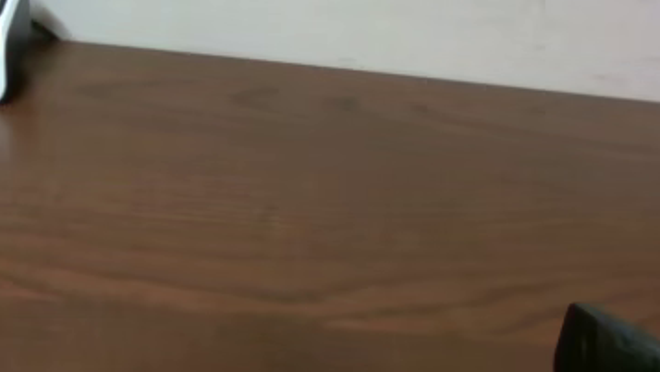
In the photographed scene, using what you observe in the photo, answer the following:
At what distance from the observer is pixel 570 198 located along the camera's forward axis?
1.567 ft

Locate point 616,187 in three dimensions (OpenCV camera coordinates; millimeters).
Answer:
(220, 0, 503)

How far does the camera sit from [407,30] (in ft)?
1.95

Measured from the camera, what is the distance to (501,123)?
56.5 cm

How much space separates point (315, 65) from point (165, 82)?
15.8 centimetres

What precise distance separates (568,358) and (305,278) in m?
0.26

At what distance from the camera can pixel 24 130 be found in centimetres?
42.5

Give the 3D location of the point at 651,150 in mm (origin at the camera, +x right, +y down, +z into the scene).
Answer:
(279, -32, 568)

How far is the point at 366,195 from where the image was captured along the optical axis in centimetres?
43.1

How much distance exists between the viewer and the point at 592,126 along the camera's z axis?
58.9 centimetres

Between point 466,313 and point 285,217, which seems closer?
point 466,313

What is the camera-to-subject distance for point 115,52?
559mm

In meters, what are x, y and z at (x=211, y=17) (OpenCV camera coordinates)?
(-0.116, -0.164, 0.567)

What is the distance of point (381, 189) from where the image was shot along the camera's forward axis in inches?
17.38

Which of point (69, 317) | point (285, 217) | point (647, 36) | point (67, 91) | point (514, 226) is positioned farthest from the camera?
point (647, 36)

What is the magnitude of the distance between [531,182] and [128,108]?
32.4cm

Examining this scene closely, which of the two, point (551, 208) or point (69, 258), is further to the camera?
point (551, 208)

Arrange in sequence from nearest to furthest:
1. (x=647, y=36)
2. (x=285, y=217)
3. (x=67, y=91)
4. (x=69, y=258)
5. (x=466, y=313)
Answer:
(x=69, y=258)
(x=466, y=313)
(x=285, y=217)
(x=67, y=91)
(x=647, y=36)

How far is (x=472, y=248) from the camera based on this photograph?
0.40m

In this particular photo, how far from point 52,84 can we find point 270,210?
0.24 m

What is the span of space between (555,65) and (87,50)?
467mm

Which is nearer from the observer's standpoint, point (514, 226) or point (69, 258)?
point (69, 258)

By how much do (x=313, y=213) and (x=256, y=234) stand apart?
0.05 meters
